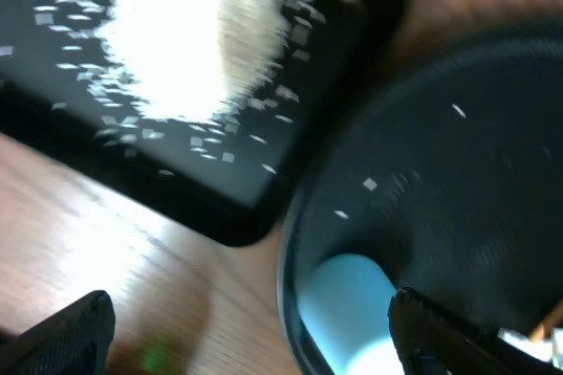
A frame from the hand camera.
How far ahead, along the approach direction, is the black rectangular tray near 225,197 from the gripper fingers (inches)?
5.7 in
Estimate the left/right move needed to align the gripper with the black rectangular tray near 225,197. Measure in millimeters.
left 19 mm
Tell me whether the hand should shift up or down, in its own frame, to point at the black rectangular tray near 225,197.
down
